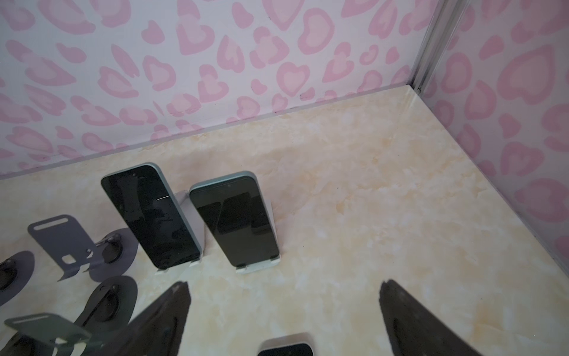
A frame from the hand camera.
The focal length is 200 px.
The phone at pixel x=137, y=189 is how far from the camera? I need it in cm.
25

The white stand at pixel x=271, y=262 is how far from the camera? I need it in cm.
29

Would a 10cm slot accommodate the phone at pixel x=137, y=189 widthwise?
yes

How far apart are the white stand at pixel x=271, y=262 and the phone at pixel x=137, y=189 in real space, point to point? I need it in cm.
20

